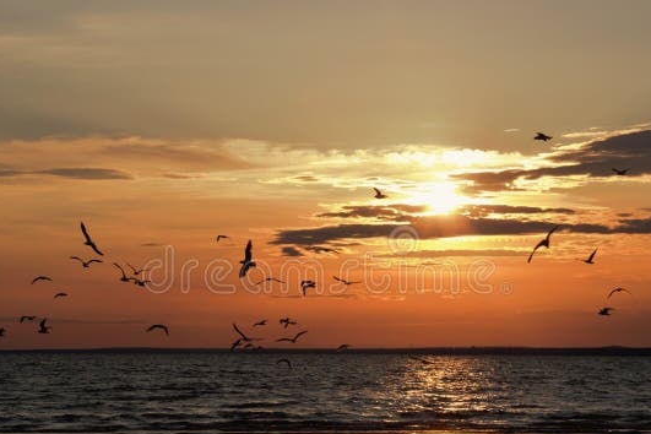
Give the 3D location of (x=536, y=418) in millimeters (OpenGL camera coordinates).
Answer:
(15888, -15208, -73135)

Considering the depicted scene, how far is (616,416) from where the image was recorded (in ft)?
249

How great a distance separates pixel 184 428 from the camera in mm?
61994

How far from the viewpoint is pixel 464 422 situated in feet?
225

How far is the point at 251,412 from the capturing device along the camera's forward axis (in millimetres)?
76855

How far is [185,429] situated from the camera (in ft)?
200

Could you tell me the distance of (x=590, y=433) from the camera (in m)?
58.9

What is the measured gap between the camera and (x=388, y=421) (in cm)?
6955

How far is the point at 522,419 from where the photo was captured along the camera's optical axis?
7165 centimetres

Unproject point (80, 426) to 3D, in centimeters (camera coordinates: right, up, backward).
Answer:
(-1614, -1377, -6394)

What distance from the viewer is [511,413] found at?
78.9m

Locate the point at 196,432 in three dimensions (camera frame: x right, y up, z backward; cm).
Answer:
(-786, -1315, -5929)
